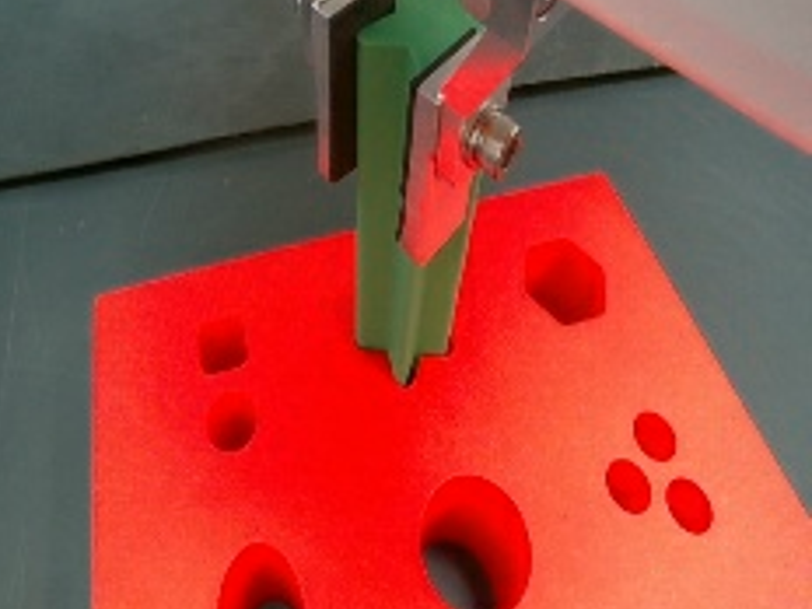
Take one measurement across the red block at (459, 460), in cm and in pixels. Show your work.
True span ≈ 23.6 cm
Opposite edges: (96, 460), (771, 460)
Span in pixels = 771 - 96 = 675 px
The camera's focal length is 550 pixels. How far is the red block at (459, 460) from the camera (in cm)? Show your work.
Distance = focal length * true span / span in pixels = 550 * 23.6 / 675 = 19.2 cm
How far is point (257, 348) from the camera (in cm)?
20.9
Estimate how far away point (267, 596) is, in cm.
21.0
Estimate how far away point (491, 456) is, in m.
0.190
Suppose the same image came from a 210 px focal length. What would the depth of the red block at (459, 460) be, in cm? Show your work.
Distance = focal length * true span / span in pixels = 210 * 23.6 / 675 = 7.3 cm
